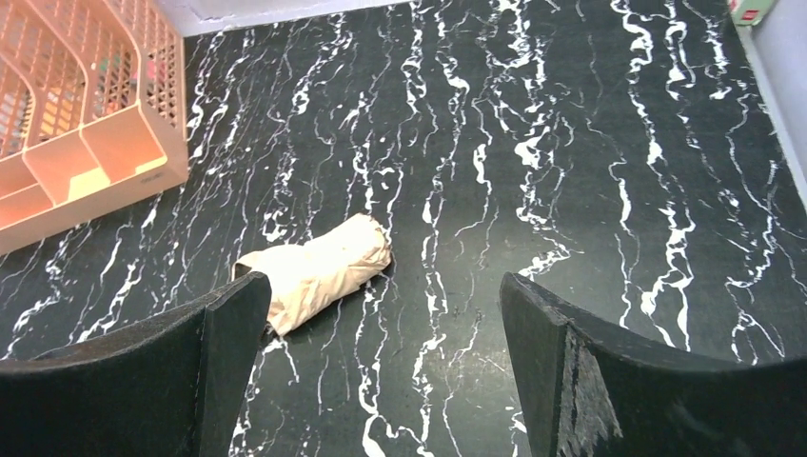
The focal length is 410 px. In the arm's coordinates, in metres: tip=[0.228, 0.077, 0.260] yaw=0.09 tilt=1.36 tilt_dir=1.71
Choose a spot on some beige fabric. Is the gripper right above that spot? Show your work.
Beige fabric: pixel (318, 271)
Going straight down, the gripper lands at: (461, 379)
Error right in the picture ≈ -0.121 m
Error up in the picture ≈ 0.094 m
Picture right, in the arm's axes = (cos(yaw), sin(yaw)) = (cos(0.09), sin(0.09)) = (0.996, 0.090)
Picture up, in the arm's axes = (-sin(yaw), cos(yaw)) = (-0.090, 0.996)
Move = error right × picture right + error up × picture up = -0.121 × (0.996, 0.090) + 0.094 × (-0.090, 0.996) = (-0.129, 0.083) m
New position = tip + move = (0.228, 0.077) + (-0.129, 0.083) = (0.099, 0.160) m
Distance to move = √((-0.129)² + 0.083²) = 0.153 m
Lined up (within 0.02 m)? 0.153 ≥ 0.02, so no
